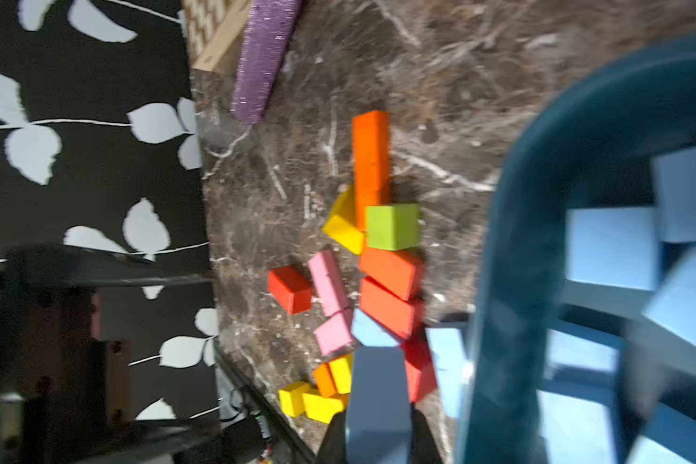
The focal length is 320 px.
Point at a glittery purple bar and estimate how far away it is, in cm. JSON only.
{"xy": [267, 36], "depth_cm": 32.6}
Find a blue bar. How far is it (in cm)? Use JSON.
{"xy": [377, 395], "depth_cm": 8.1}
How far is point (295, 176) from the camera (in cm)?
37.7
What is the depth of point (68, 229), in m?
0.576
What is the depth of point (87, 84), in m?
0.572
